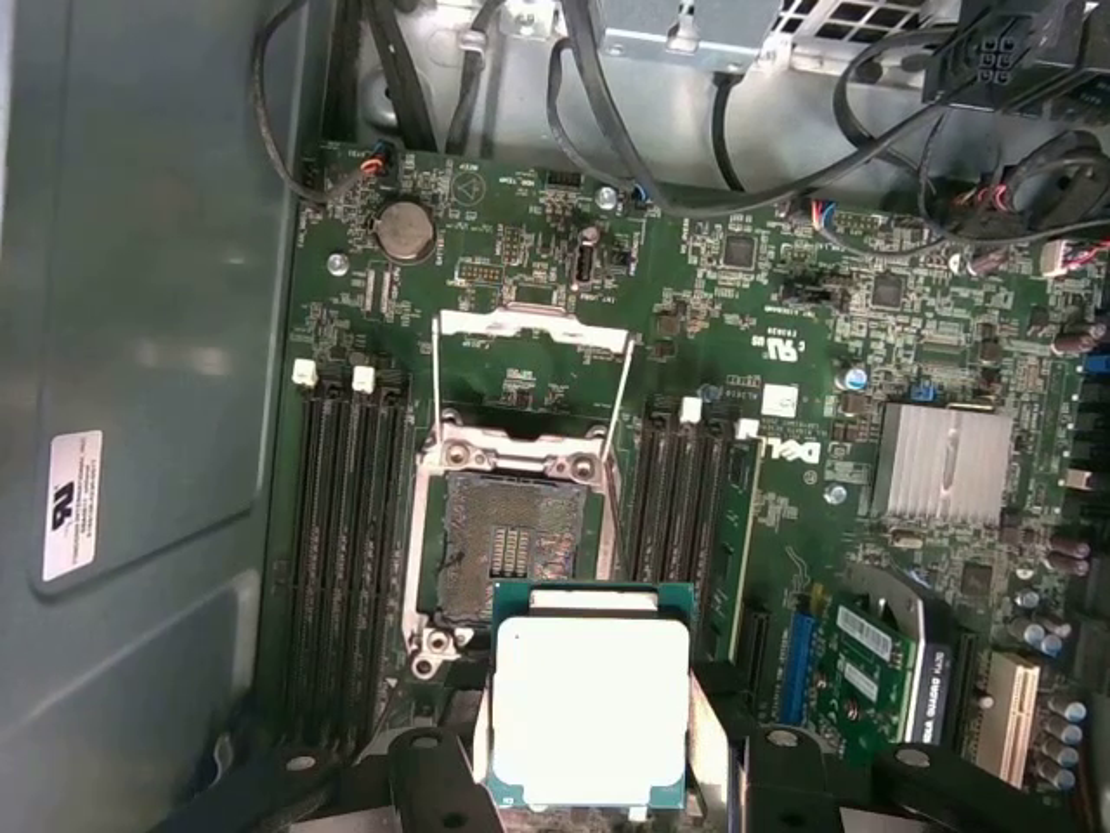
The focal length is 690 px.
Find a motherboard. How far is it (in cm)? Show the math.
Position in the image: (552, 380)
Endpoints: (276, 446), (1067, 497)
Size in pixels = sqrt((1067 - 276)^2 + (497 - 446)^2) = 793 px
Real size: about 30.7 cm
Depth = focal length * real size / size in pixels = 690 * 30.7 / 793 = 26.7 cm
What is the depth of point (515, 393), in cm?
25.8
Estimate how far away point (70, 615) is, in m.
0.150
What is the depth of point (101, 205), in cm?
14.3
